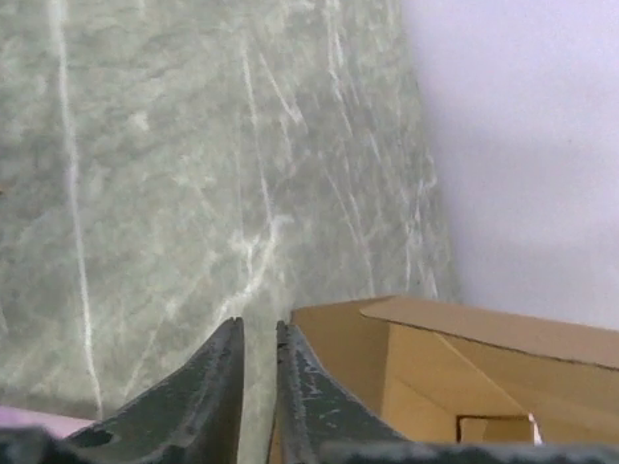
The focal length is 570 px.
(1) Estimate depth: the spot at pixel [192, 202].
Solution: 25.9 centimeters
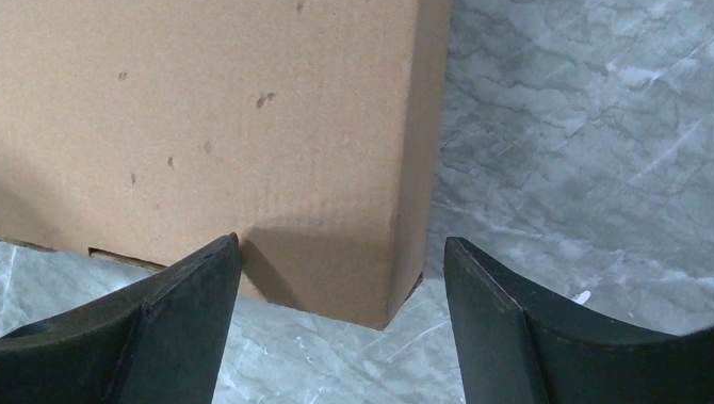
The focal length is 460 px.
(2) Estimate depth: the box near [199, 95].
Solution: 15.1 centimeters
